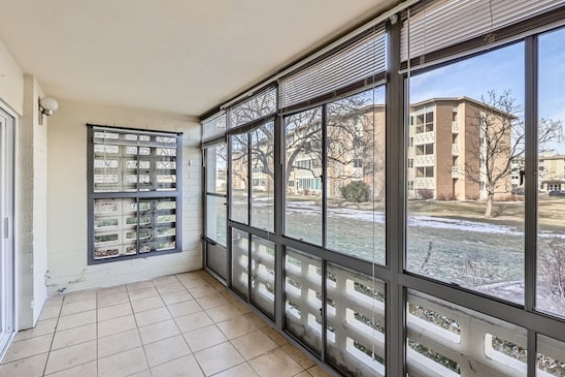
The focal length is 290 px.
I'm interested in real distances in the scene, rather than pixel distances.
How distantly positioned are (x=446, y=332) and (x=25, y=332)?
143 inches

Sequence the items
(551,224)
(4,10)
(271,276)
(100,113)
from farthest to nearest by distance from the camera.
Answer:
(100,113) > (271,276) > (4,10) > (551,224)

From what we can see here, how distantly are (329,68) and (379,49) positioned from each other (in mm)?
447

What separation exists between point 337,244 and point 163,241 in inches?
123

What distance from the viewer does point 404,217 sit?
5.73 feet

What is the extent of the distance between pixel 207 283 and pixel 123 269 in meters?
1.23

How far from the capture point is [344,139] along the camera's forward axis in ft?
7.15

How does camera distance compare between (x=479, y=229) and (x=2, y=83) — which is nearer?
(x=479, y=229)

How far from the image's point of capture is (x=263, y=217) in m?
3.12

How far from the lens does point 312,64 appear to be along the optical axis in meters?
2.34

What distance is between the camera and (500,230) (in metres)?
1.41

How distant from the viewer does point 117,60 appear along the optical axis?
2.38 m

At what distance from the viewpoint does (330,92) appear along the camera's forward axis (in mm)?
2181

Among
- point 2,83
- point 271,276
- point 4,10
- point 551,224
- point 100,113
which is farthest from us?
point 100,113

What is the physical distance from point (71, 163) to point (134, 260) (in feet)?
5.18

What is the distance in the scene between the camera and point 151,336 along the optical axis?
106 inches

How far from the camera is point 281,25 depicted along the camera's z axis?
6.17ft

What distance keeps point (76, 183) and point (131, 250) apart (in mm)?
1182

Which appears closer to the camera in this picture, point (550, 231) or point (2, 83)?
point (550, 231)

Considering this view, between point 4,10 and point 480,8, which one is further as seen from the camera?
point 4,10

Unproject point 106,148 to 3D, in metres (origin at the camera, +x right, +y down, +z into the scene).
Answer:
(-2.45, -0.56, 3.84)

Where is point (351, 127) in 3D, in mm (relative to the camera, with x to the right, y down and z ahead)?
(498, -450, 2117)

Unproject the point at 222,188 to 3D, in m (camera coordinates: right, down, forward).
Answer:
(-0.88, -0.01, 4.11)
